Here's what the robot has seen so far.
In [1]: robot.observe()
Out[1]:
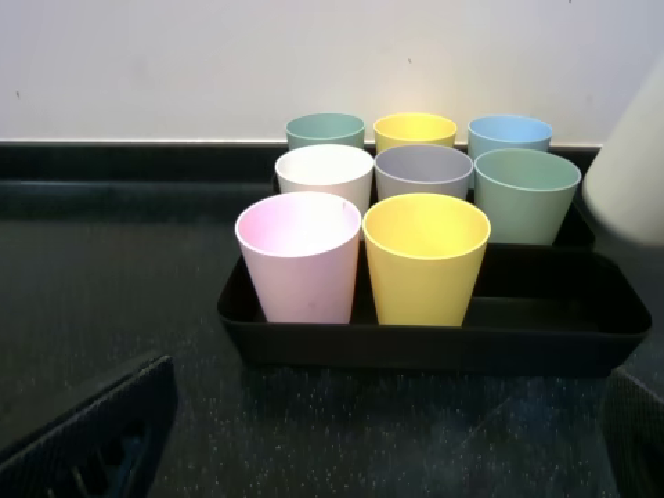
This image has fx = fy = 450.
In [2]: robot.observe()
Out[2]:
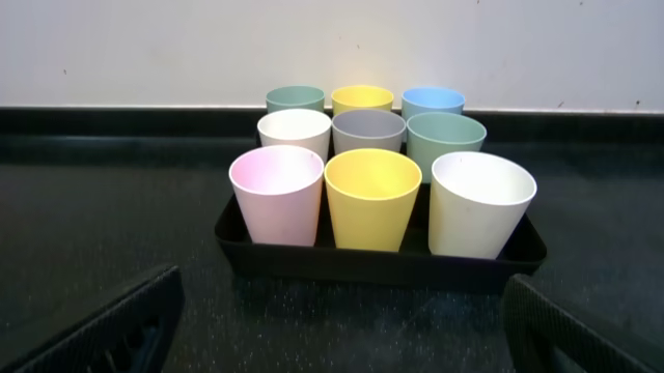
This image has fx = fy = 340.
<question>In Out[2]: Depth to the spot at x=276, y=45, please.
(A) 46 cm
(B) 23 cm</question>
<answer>A</answer>
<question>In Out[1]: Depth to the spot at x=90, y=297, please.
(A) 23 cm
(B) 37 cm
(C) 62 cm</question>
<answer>B</answer>
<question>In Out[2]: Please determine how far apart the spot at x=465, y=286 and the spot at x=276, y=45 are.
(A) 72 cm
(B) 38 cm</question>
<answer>B</answer>
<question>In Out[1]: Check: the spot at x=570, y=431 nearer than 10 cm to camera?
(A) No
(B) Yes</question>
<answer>A</answer>
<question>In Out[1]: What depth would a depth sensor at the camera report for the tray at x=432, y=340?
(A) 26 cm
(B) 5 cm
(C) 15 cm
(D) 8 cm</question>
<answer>A</answer>
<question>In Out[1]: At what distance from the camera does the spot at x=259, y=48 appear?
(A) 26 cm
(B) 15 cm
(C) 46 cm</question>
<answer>C</answer>
